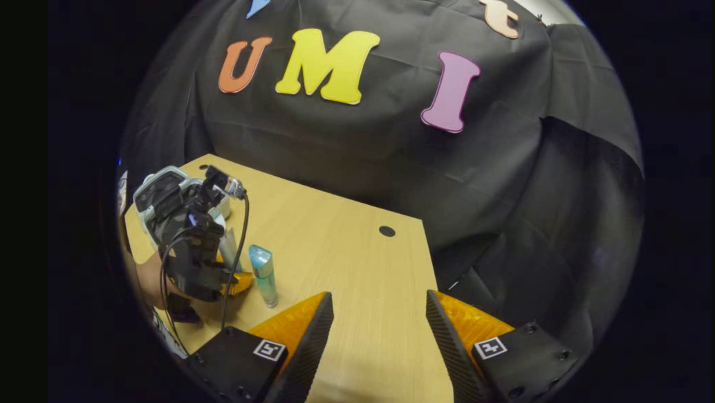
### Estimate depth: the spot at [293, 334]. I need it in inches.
3.6 in

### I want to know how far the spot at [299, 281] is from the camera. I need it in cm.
46.3 cm

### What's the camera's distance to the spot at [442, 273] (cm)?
105.5 cm

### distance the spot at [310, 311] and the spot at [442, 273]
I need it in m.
1.100 m

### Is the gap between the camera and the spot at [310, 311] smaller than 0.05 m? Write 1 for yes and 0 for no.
0

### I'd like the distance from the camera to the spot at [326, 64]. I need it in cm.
65.9 cm

